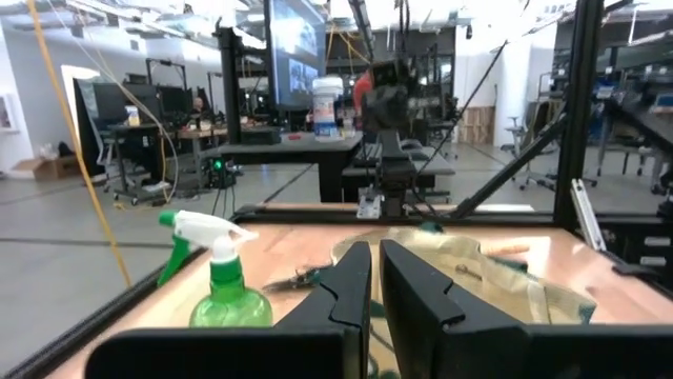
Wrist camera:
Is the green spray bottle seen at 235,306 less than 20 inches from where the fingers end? yes
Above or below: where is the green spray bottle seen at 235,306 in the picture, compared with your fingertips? below
